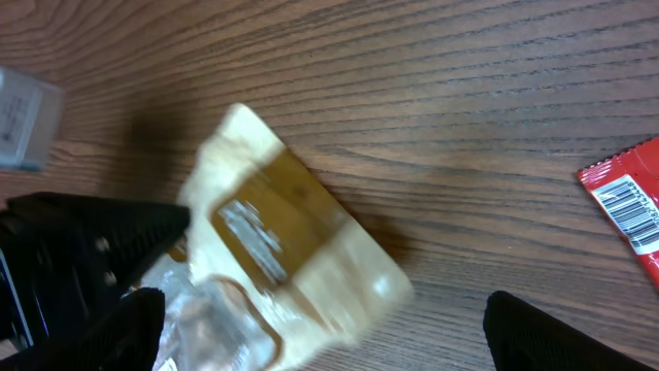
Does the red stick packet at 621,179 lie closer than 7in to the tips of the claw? yes
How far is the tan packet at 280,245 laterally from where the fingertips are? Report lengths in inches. For the fingers to line up with the tan packet at 280,245, the hand should shift 1.2in to the left.
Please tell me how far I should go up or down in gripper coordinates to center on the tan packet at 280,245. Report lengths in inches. The up/down move of the end effector in its own frame that lines it up with the tan packet at 280,245 is 2.1in down.
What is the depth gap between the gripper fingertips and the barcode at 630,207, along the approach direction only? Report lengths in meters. Moving straight along its axis, the tool tip reaches the level of the barcode at 630,207 after 0.059m.
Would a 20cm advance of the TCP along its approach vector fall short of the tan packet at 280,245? no
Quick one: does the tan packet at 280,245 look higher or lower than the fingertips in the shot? In the shot, the tan packet at 280,245 appears higher than the fingertips.
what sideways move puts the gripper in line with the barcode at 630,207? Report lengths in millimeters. Seen from the wrist camera, the barcode at 630,207 is offset from the fingertips by 136mm to the right.
